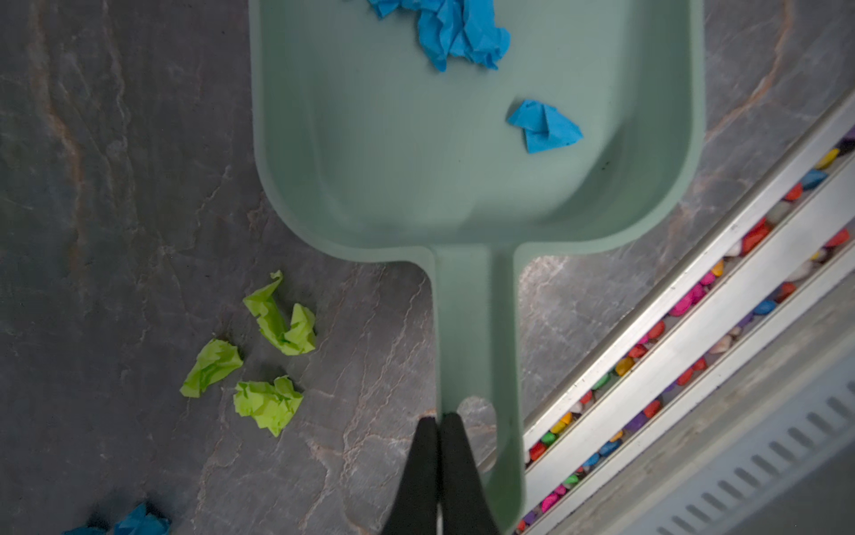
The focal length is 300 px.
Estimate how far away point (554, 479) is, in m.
0.181
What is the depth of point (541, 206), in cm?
12.6
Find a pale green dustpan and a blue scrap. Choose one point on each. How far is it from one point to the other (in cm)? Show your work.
Pale green dustpan: at (399, 171), depth ≈ 12.8 cm
Blue scrap: at (550, 130), depth ≈ 11.7 cm
Difference across the image ≈ 6.1 cm
Depth difference = 12.8 - 11.7 = 1.1 cm
Total distance = √(difference across the image² + depth difference²) = √(6.1² + 1.1²) = 6.2 cm
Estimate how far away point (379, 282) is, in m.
0.152
